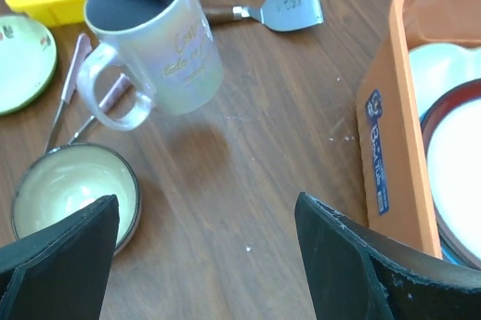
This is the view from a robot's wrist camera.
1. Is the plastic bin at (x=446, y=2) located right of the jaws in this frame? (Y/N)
Y.
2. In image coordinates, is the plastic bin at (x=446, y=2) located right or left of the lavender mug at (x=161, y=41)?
Right.
